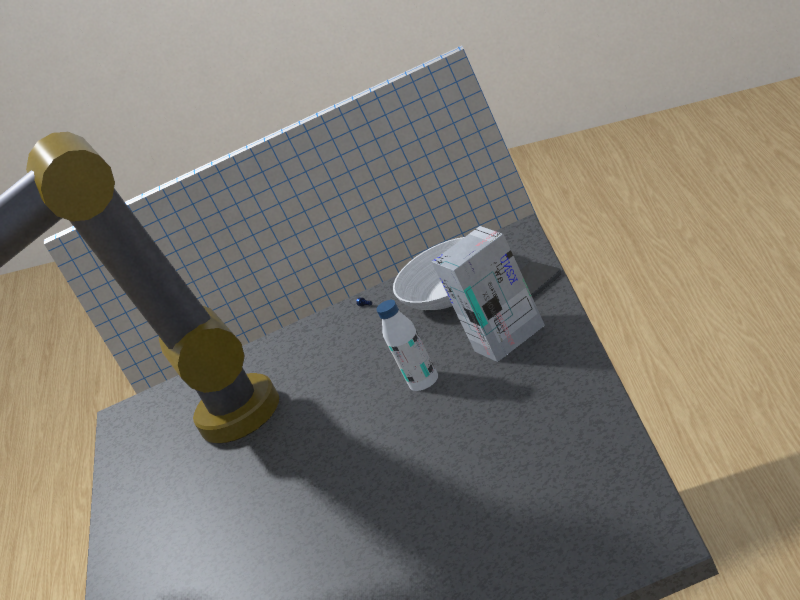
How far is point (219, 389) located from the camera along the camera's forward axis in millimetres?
2448

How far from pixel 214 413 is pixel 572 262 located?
2031 mm

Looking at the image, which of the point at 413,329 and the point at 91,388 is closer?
the point at 413,329

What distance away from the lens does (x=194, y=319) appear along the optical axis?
2.419m

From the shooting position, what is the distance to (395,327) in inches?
91.94

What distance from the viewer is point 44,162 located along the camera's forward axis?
7.414 feet

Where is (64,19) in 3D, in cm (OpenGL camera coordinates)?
(-109.9, 91.9, -528.1)

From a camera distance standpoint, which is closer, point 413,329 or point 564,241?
point 413,329

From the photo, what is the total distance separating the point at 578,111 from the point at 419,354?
2.747 m

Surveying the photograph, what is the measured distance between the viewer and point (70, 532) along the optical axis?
4.284 metres

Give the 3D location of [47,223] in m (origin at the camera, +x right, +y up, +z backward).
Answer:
(-0.505, 0.109, -2.308)

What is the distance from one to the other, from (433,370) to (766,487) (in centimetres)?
117.9

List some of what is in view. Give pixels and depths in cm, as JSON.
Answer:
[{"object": "bottle", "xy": [406, 347], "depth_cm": 234.6}]

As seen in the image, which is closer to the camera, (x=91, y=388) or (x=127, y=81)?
(x=91, y=388)

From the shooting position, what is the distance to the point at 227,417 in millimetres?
2482

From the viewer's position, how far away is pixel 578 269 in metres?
4.321

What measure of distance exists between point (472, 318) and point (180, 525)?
1.711ft

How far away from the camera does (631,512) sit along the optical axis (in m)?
1.956
